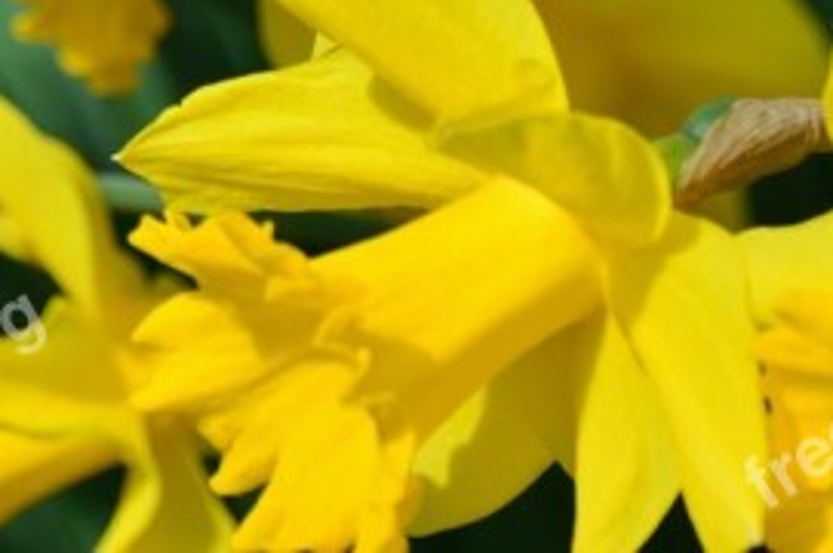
Operator: camera to the daffodil petal located at x=293, y=145 distance pls
I need it in cm. Roughly is fine. Spell it out.
Robot: Fifty-four centimetres.
Operator: How much distance separates the camera from the point at x=250, y=271? I need it in cm. Roughly is fine. Spell it out.
Robot: Fifty-three centimetres.
Operator: How far from the camera would you say the point at x=394, y=158 is? I need it in cm. Roughly is fine. Spell it out.
Robot: Fifty-four centimetres.
Operator: Estimate how far from the lens the point at x=250, y=179 is. I need it in cm. Roughly is fine. Spell it out.
Robot: Fifty-four centimetres.
Operator: What's the as-the-crow-flies distance from the point at x=250, y=271 to the daffodil petal located at x=293, y=145? I need it in cm. Roughly is fine. Spell it out.
Robot: Two centimetres.
Operator: Report the depth value at the point at x=474, y=192. I need it in cm. Roughly is fine. Spell it out.
Robot: Fifty-four centimetres.
